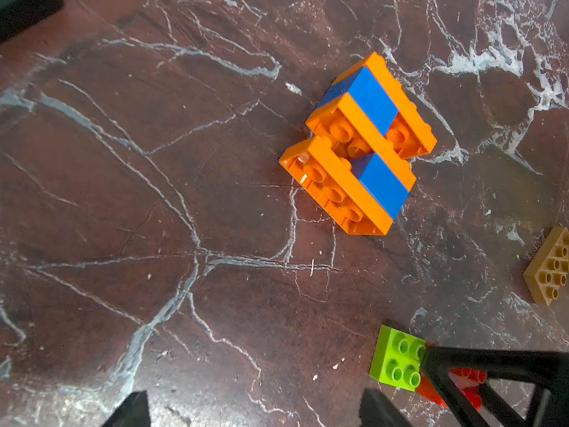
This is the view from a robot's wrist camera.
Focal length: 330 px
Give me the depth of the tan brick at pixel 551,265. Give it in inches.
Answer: Somewhere near 11.8 inches.
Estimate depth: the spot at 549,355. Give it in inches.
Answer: Depth: 6.0 inches.
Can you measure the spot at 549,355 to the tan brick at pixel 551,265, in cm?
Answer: Estimated: 18.4 centimeters.
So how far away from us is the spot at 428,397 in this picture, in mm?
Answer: Its depth is about 221 millimeters.
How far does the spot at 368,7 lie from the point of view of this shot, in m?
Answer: It's roughly 0.224 meters from the lens.
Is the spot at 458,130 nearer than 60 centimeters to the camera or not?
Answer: Yes.
